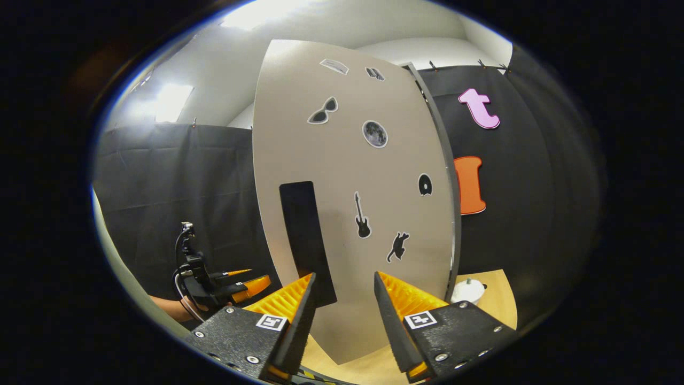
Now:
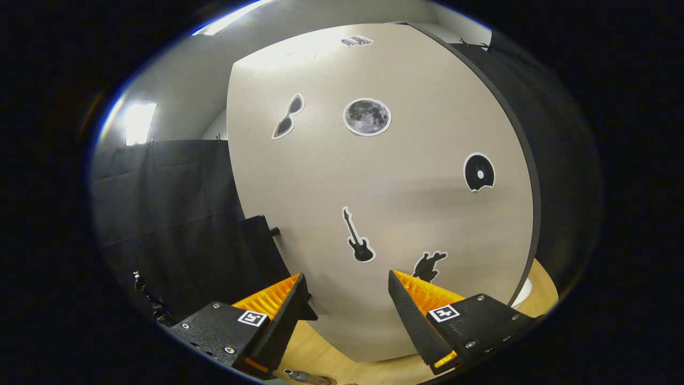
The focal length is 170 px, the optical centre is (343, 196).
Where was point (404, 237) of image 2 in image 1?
[397, 211]
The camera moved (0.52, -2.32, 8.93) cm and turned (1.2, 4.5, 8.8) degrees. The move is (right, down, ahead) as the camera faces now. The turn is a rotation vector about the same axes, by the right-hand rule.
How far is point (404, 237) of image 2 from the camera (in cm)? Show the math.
Same point in image 1: (397, 211)
Lens distortion: too large to triangulate
Estimated depth ≈ 13.7 cm
